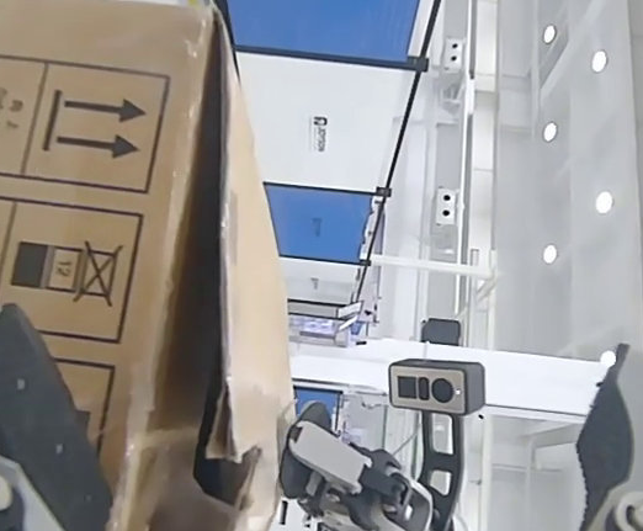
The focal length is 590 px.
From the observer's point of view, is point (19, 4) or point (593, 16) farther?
point (593, 16)

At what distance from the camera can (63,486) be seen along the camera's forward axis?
91 millimetres

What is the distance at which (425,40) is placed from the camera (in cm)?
283.4

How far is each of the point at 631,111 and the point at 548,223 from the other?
1471 millimetres

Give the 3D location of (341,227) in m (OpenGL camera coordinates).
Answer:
(0.160, 0.284, -4.488)

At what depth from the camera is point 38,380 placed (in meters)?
0.100

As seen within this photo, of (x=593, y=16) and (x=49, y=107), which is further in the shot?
(x=593, y=16)

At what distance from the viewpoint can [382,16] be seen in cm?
275.0

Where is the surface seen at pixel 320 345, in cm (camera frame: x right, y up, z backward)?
(0.5, -76.1, -556.5)

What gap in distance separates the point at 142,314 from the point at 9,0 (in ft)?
0.282

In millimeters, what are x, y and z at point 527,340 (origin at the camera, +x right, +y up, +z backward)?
(2403, -872, -6780)

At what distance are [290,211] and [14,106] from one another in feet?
13.919

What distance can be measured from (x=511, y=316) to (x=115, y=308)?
23.443ft

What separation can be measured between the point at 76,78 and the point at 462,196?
7.013m

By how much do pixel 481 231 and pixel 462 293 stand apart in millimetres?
810

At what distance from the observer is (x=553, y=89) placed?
23.915 feet

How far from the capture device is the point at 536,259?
702.6cm

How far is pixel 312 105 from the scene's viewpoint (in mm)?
3327

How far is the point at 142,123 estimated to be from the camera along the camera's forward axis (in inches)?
5.54

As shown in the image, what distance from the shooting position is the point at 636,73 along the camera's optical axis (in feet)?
21.651

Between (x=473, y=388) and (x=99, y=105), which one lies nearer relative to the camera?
(x=99, y=105)

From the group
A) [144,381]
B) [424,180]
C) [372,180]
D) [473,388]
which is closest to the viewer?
[144,381]

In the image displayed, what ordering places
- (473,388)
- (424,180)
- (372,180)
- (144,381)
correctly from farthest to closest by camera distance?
1. (424,180)
2. (372,180)
3. (473,388)
4. (144,381)
